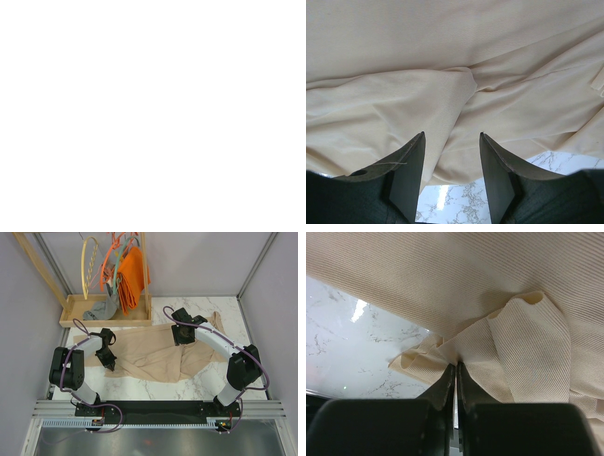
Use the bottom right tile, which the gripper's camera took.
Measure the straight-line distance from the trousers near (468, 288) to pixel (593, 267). 2.2 inches
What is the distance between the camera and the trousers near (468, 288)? 3.6 inches
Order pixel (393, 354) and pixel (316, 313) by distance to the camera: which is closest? pixel (316, 313)
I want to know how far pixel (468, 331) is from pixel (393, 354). 2.7 inches
